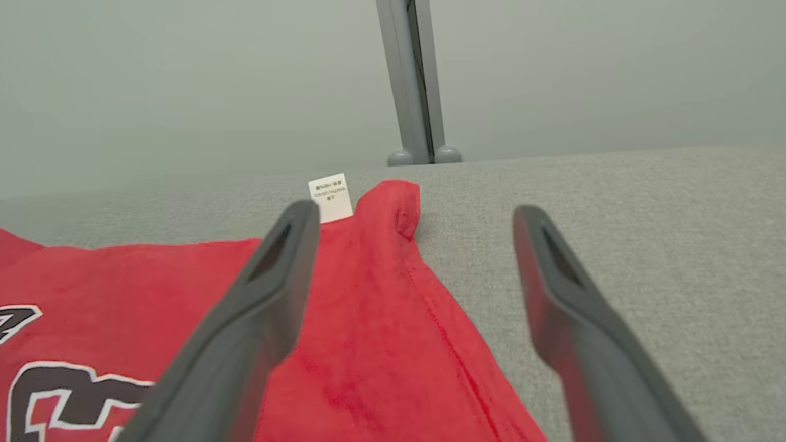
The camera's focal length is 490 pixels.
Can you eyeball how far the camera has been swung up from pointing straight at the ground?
~59°
